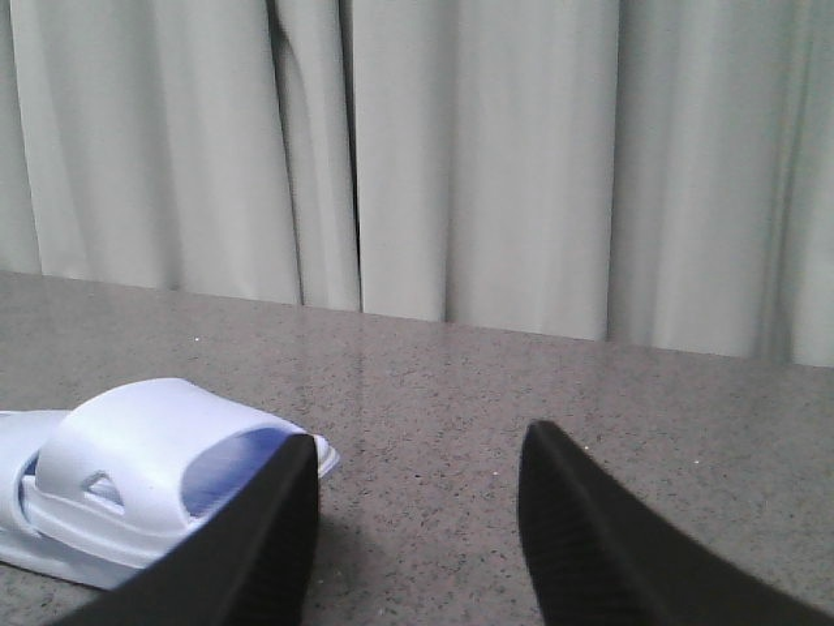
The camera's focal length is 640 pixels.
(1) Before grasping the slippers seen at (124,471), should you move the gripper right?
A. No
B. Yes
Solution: A
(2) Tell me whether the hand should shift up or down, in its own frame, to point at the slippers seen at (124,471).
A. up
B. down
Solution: B
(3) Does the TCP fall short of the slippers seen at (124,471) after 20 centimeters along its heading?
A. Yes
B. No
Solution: B
